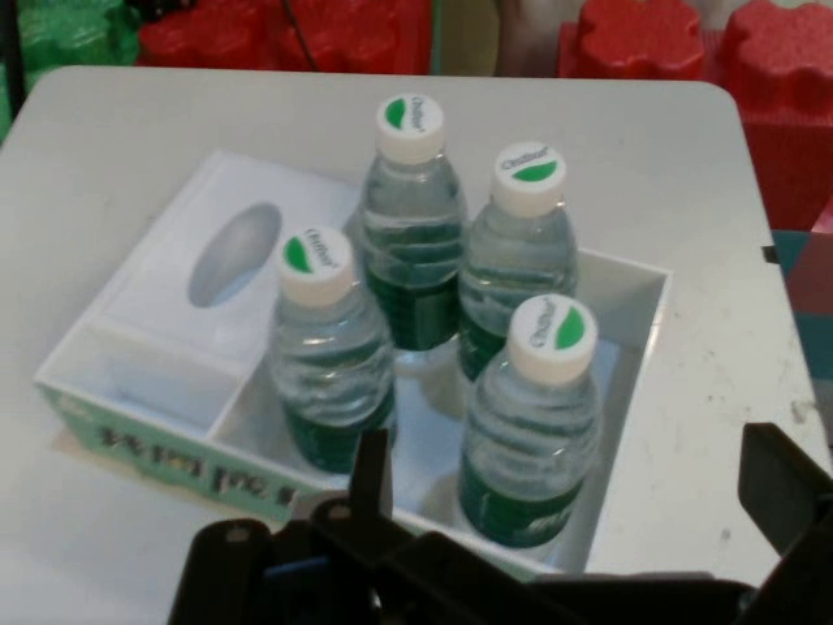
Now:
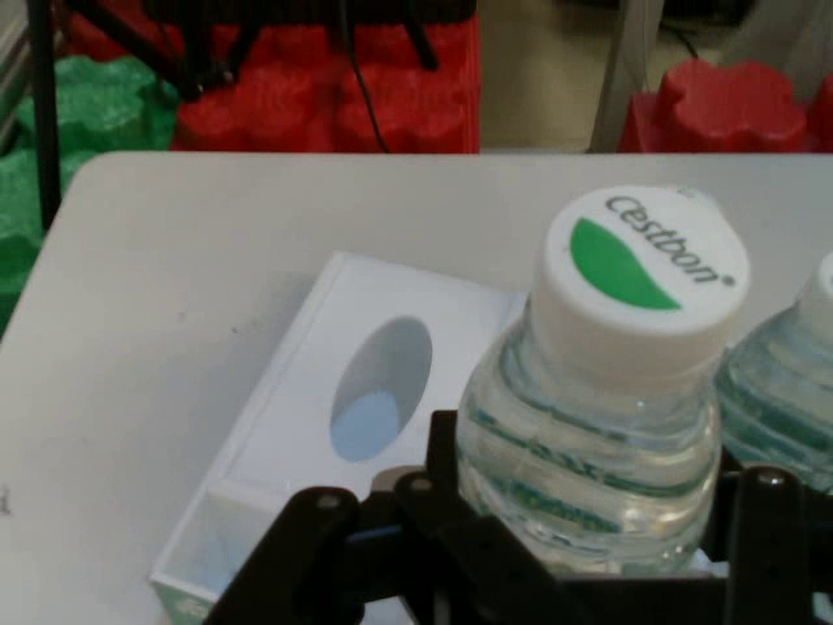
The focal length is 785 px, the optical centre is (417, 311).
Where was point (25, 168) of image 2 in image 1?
[3, 78]
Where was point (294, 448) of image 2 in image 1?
[157, 297]
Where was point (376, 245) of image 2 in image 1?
[280, 151]
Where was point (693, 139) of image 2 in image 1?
[597, 67]
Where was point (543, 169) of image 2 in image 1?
[436, 90]
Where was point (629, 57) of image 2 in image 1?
out of view
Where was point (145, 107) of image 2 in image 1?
[112, 27]
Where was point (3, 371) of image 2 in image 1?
out of view
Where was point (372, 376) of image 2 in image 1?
[246, 254]
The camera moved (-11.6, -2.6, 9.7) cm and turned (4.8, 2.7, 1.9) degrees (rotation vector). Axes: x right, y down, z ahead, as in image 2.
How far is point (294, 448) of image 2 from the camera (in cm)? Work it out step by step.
Match in image 1: (157, 297)
Lens distortion: small
Corrected for the turn = (157, 297) rotated by (-4.8, -2.7, -1.9) degrees = (115, 373)
Shift in x = 115 - 294 = -179 px
Pixels from centre = 115 - 417 = -302 px
Depth = (focal length * move right - pixels from centre * move ahead) / shift = (785 * (-11.6) - (-302) * 9.7) / (-179) = (-9106 - (-2929.4)) / (-179) = -6176.6 / (-179) = 34.5 cm
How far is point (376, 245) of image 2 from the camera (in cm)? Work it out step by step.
Match in image 1: (280, 151)
Lens distortion: small
Corrected for the turn = (280, 151) rotated by (-4.8, -2.7, -1.9) degrees = (239, 223)
Shift in x = 239 - 376 = -137 px
Pixels from centre = 239 - 417 = -178 px
Depth = (focal length * move right - pixels from centre * move ahead) / shift = (785 * (-11.6) - (-178) * 9.7) / (-137) = (-9106 - (-1726.6)) / (-137) = -7379.4 / (-137) = 53.9 cm
